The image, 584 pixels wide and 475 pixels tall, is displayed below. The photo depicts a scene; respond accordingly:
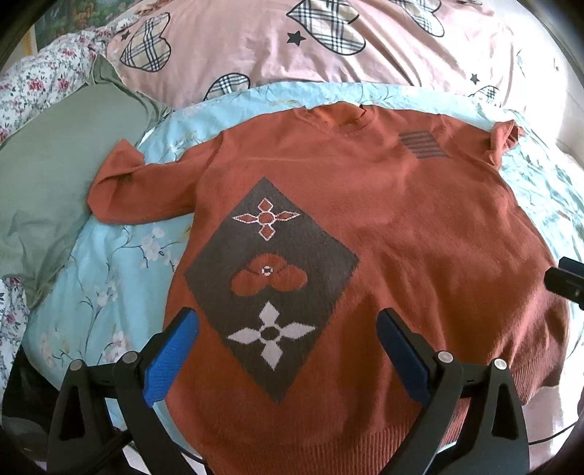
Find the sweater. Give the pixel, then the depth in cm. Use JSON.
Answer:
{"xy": [383, 227], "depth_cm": 23.6}

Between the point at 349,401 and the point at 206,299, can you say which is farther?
the point at 206,299

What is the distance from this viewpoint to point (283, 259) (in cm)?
22.2

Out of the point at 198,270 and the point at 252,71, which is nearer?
the point at 198,270

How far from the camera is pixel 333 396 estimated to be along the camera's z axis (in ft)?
0.465

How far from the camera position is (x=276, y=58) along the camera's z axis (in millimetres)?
421

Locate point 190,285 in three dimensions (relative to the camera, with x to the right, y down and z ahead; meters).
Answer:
(-0.098, 0.040, 0.211)

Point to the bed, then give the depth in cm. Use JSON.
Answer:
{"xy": [109, 270], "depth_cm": 24.4}

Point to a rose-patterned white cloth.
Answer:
[43, 77]

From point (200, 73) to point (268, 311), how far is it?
60.9 centimetres

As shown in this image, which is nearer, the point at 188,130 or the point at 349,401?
the point at 349,401

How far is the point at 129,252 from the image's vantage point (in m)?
0.260

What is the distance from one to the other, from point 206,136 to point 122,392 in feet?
1.516

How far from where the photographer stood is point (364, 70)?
0.436 m

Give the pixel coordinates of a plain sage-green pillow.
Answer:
(47, 165)

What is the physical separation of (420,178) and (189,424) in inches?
15.82

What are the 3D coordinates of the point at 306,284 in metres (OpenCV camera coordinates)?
(0.017, 0.035, 0.203)

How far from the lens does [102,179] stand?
0.979 feet

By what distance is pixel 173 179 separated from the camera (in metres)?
0.323

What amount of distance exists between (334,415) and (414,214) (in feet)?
0.757

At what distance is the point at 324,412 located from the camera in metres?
0.136
